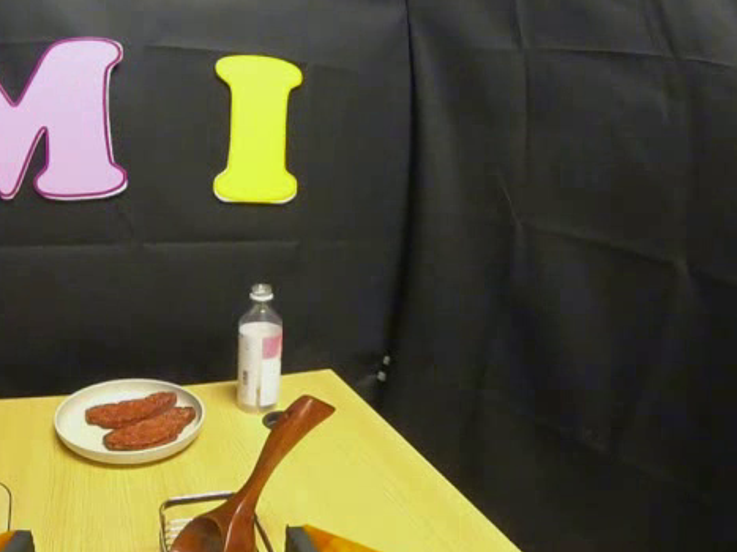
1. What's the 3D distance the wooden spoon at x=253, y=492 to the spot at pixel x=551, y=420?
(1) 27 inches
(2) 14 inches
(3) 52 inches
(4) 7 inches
1
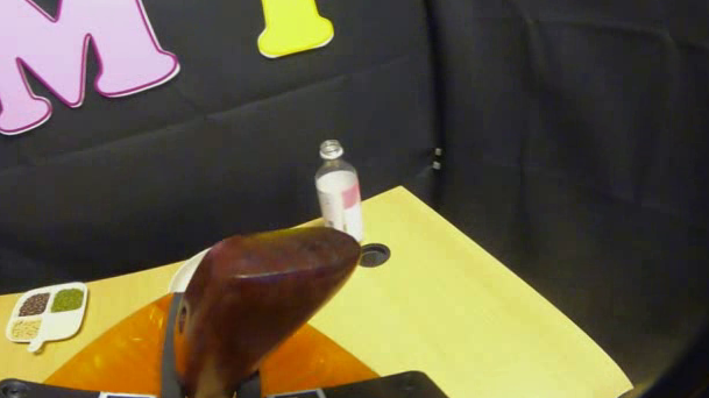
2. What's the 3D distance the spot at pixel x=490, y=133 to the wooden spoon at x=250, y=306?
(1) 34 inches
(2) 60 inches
1
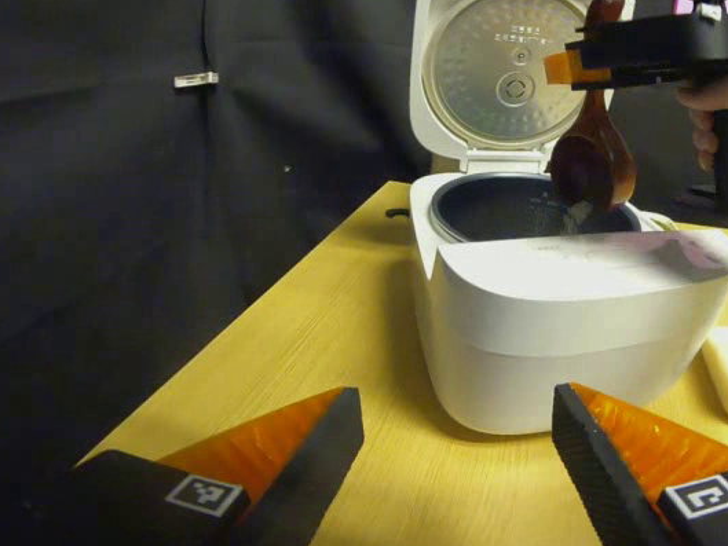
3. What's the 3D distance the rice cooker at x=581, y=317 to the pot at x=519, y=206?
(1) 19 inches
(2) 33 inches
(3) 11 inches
3
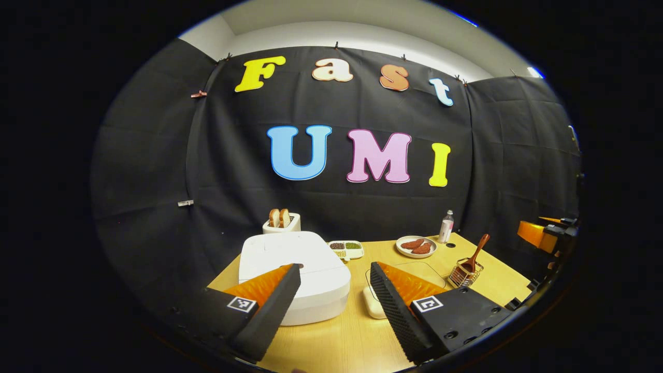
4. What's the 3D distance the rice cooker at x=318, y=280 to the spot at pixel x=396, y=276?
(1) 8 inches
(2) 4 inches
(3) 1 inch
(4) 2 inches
1
